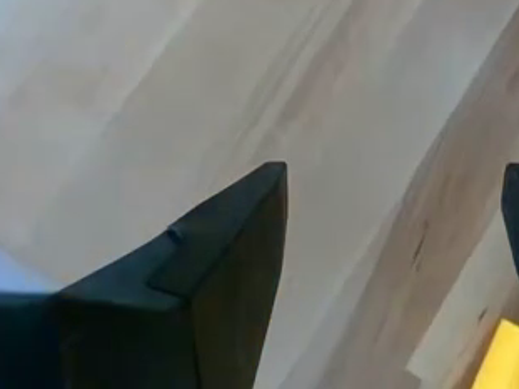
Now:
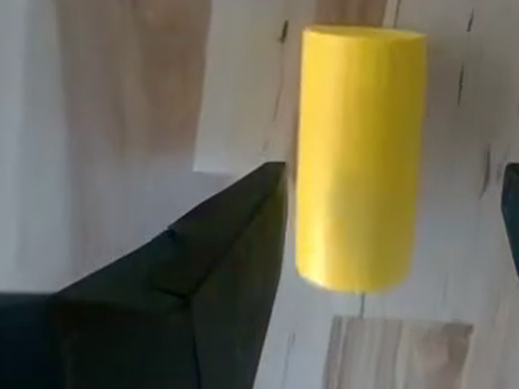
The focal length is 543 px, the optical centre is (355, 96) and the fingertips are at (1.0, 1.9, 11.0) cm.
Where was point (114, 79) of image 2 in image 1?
[391, 298]
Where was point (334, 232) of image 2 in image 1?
out of view
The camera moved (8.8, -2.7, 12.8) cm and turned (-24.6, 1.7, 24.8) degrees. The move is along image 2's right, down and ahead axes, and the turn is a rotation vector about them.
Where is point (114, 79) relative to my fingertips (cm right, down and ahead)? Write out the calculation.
Same point in image 1: (391, 298)
Lens distortion: small
Without the rotation = (391, 298) rotated by (24.6, -1.7, -24.8) degrees = (402, 35)
Disparity in x = 402 - 114 = 288 px
Pixels from centre = 402 - 355 = 47 px
Depth = (focal length · move right - pixels from centre · move ahead) / disparity = (543 · 8.8 - 47 · 12.8) / 288 = (4778.4 - 601.6) / 288 = 4176.8 / 288 = 14.5 cm
Right of the camera = (x - centre x) · depth / focal length = (114 - 355) · 14.5 / 543 = -6.4 cm
Down from the camera = (y - centre y) · depth / focal length = (79 - 96) · 14.5 / 543 = -0.5 cm
From the fingertips = (right, down, depth) - fingertips = (-6.4, -0.5, 14.5) - (1.0, 1.9, 11.0) = (-7.4, -2.4, 3.5) cm
If I closed now, would that point be between the fingertips? no
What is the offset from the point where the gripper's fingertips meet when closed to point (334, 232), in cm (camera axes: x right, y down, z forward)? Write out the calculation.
Same point in image 1: out of view, so can't triangulate
Depth ≈ 12.6 cm
Right of the camera = (x - centre x) · depth / focal length = (334 - 355) · 12.6 / 543 = -0.5 cm
Down from the camera = (y - centre y) · depth / focal length = (232 - 96) · 12.6 / 543 = 3.2 cm
From the fingertips = (right, down, depth) - fingertips = (-0.5, 3.2, 12.6) - (1.0, 1.9, 11.0) = (-1.5, 1.3, 1.6) cm
If I closed now, would that point be between the fingertips? maybe
